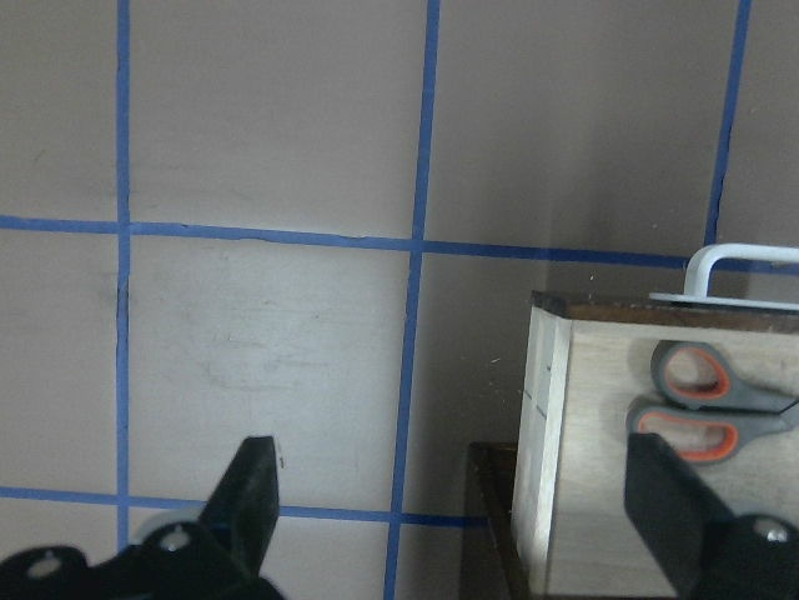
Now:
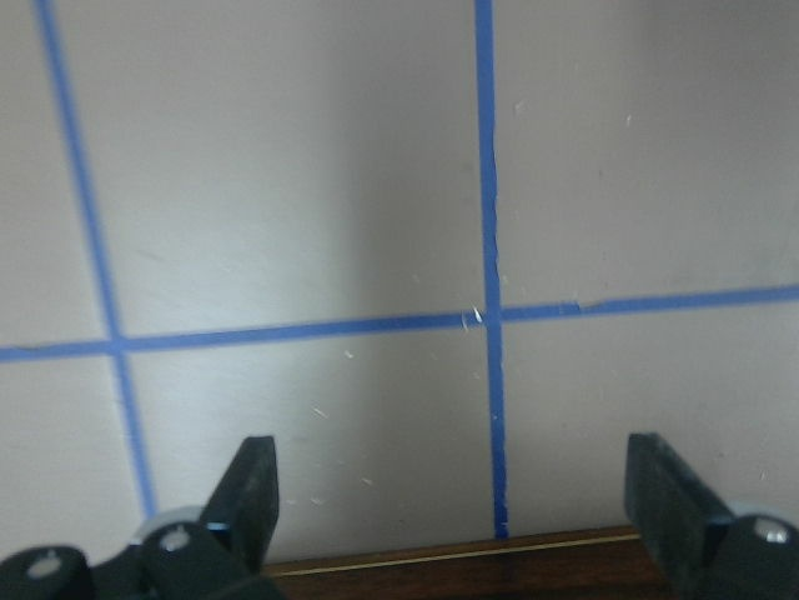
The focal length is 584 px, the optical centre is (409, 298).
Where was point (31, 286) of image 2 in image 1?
[365, 190]
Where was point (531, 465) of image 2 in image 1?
hidden
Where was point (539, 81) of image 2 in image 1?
[770, 93]
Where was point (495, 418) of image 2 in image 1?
hidden
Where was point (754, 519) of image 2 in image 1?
on the gripper
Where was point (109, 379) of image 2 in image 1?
[404, 272]
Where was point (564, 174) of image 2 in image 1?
[777, 163]
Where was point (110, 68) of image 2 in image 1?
[466, 37]
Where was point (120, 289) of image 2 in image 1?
[431, 202]
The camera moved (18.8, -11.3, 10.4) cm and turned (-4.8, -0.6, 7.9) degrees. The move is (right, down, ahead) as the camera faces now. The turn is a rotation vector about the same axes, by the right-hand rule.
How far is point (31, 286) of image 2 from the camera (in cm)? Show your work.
Same point in image 1: (365, 190)
Lens distortion: small
Without the rotation = (365, 190) rotated by (4.8, 0.6, -7.9) degrees = (352, 146)
Parallax in x = 352 − 31 = 321 px
Pixels from centre = 352 − 409 = -57 px
Depth = (focal length × move right − pixels from centre × move ahead) ÷ parallax = (584 × 18.8 − (-57) × 10.4) ÷ 321 = (10979.2 − (-592.8)) ÷ 321 = 11572 ÷ 321 = 36.0 cm
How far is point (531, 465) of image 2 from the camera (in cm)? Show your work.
Same point in image 1: hidden, so can't triangulate
Estimated depth ≈ 39.3 cm
